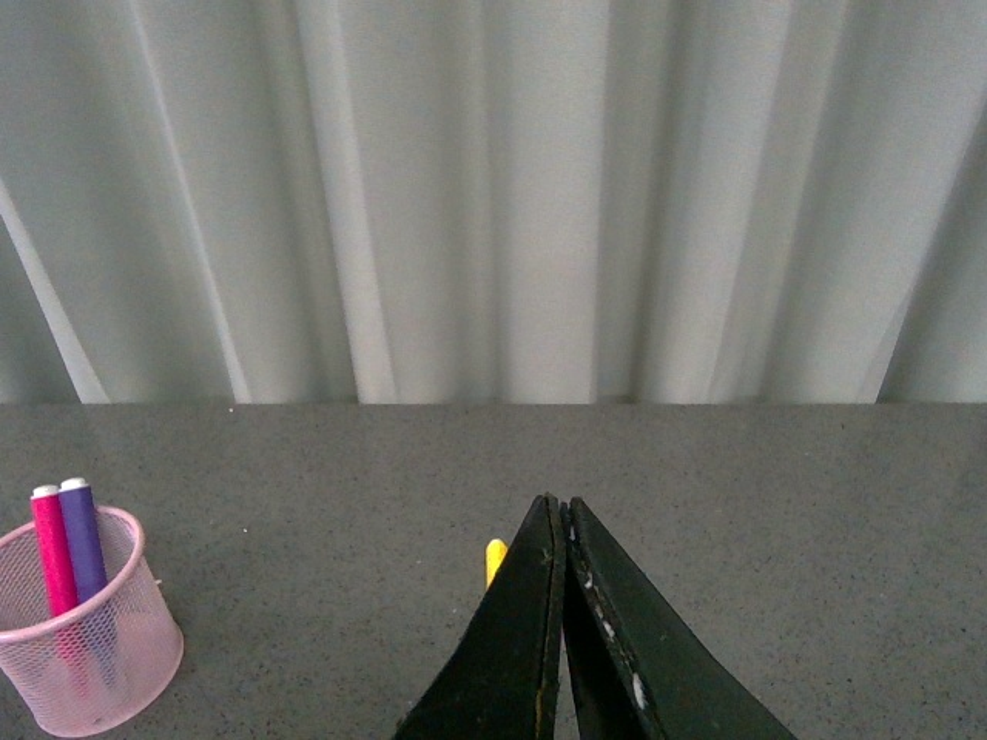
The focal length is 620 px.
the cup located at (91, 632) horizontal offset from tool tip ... Left by 21.1 cm.
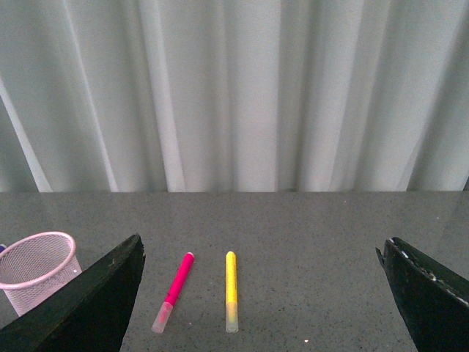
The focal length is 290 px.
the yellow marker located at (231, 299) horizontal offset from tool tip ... Left by 1.4 cm.
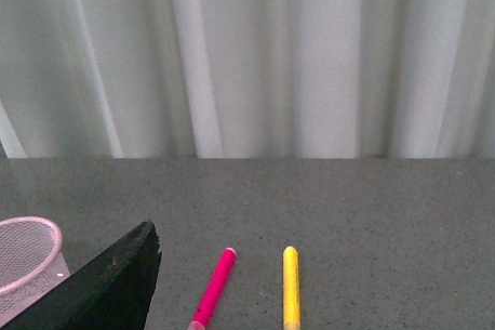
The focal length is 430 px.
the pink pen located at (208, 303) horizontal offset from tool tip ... Left by 8.9 cm.
